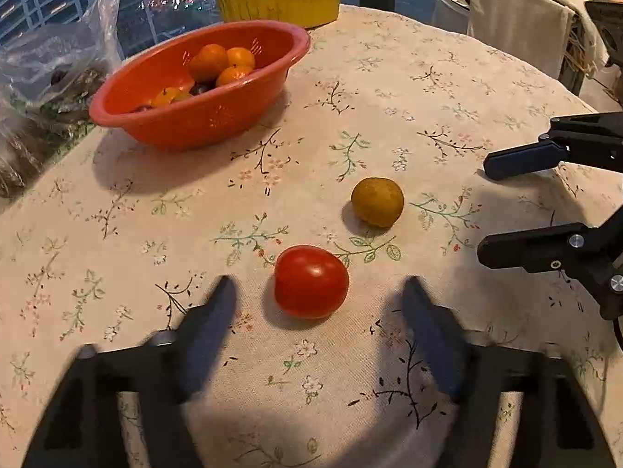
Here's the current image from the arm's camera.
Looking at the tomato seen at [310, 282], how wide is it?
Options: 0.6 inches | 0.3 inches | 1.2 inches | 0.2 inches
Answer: 1.2 inches
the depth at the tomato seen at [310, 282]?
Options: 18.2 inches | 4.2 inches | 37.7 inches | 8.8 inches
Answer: 4.2 inches
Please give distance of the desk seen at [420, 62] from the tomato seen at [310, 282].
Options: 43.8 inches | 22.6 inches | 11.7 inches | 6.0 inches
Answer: 11.7 inches
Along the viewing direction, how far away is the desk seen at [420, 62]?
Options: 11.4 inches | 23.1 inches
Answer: 11.4 inches
